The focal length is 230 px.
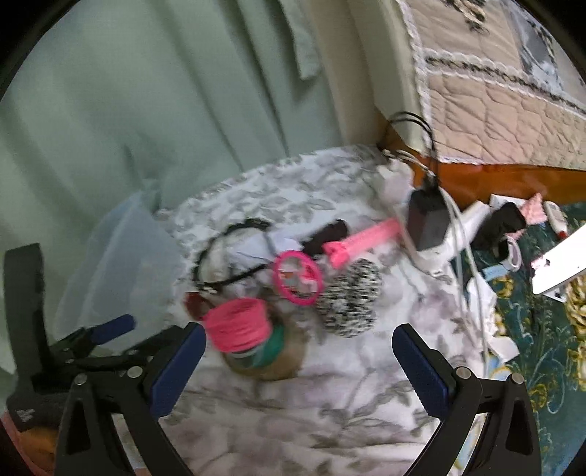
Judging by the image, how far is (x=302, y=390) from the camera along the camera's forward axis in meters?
0.21

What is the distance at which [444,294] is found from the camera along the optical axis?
0.742ft

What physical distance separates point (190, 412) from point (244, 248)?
0.731 ft

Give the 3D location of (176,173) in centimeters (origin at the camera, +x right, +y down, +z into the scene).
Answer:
(-30.6, -21.4, 48.3)

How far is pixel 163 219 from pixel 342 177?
0.50 metres

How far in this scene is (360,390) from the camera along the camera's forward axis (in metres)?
0.20

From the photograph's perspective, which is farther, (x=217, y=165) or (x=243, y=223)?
(x=217, y=165)

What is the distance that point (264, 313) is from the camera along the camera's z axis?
0.21 m

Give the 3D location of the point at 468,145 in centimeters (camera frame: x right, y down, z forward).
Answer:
(24.6, -16.0, 22.2)

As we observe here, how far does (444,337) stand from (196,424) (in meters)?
0.29

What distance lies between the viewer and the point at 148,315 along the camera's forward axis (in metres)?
0.32

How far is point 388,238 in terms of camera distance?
288 mm

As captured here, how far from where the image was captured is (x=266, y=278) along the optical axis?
261 mm

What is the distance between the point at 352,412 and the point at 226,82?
0.53 meters

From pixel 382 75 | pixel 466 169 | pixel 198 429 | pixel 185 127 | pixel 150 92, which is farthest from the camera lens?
pixel 185 127

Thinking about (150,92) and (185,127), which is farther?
(185,127)

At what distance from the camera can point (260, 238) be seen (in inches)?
10.83
